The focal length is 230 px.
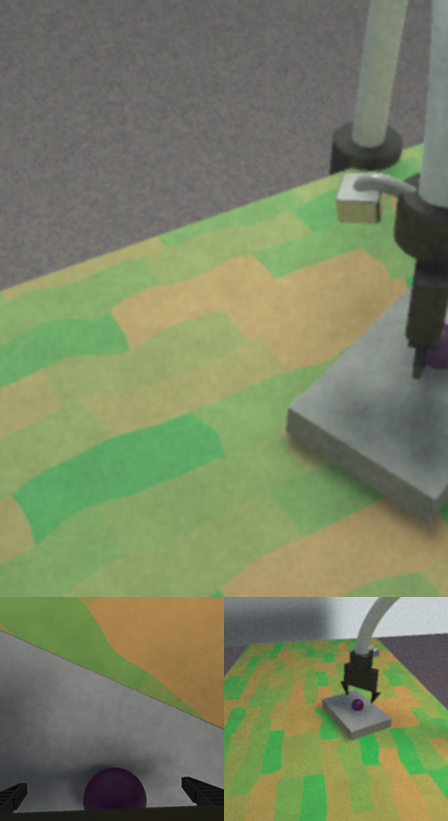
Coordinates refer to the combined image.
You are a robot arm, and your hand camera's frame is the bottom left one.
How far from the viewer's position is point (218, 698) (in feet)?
0.67

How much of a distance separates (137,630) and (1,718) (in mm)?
128

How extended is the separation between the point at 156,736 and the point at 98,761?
1.88 inches

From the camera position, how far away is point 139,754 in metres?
0.17

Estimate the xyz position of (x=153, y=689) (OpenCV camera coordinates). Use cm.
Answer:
(3.6, -1.7, 20.1)

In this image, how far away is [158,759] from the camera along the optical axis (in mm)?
174

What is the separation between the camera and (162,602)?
0.621 feet

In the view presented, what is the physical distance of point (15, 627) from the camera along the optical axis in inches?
7.34

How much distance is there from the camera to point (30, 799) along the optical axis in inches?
6.86

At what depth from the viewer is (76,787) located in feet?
0.57

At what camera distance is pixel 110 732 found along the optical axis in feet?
0.55

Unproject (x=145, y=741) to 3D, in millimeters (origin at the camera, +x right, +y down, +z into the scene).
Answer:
(25, 24, 171)

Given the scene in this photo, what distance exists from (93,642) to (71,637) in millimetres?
19
